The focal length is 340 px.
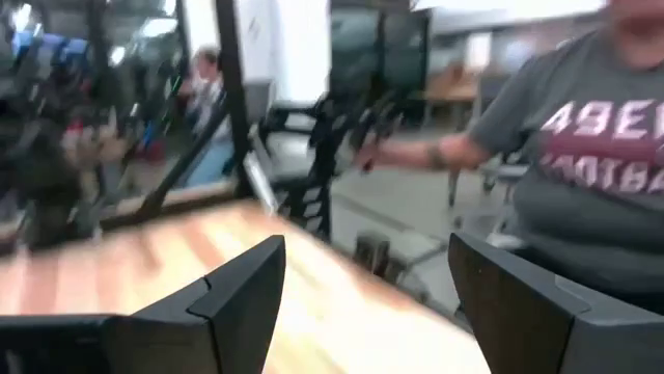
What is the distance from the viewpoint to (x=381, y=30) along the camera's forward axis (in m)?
4.67

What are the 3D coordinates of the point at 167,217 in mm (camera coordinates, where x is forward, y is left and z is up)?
(713, 357, -58)

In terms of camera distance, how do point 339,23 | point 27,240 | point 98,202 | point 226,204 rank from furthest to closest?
point 339,23 > point 226,204 > point 98,202 > point 27,240

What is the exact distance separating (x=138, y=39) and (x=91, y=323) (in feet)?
13.90

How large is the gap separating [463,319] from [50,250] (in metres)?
0.68

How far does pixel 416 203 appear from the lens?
10.822 ft

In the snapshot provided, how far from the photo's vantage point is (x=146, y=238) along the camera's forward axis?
62.3cm

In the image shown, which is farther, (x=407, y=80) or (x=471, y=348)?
(x=407, y=80)

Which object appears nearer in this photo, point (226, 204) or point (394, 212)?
point (226, 204)

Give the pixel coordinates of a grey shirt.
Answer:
(592, 156)

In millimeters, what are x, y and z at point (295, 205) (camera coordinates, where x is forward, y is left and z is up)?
(896, 107, -40)

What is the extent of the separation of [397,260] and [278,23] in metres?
4.05

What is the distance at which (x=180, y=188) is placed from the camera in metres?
0.83

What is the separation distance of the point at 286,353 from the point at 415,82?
5.09 meters

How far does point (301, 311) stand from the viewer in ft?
1.35

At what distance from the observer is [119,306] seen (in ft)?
1.41

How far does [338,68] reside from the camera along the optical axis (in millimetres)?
4679

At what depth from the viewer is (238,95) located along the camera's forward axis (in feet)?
2.40
